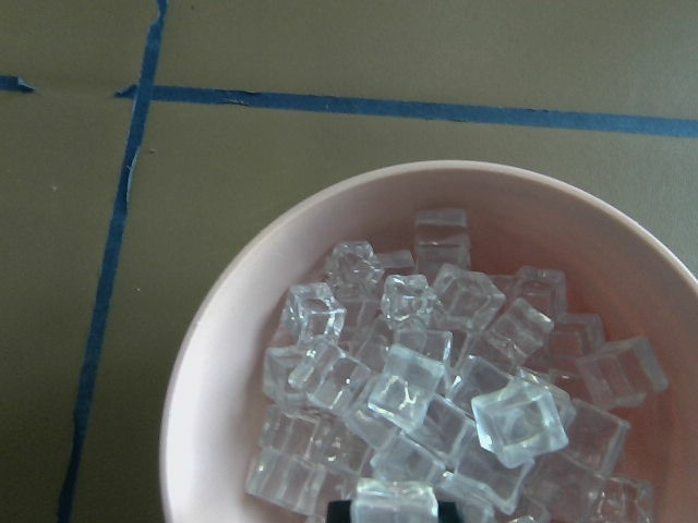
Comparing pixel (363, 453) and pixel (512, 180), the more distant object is pixel (363, 453).
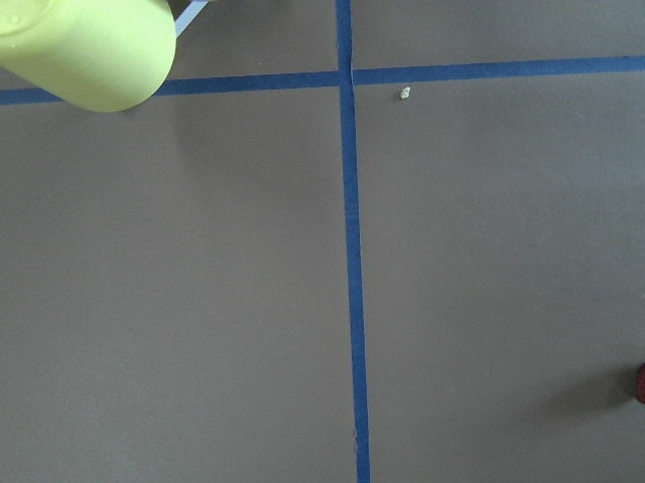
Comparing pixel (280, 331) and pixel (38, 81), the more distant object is pixel (280, 331).
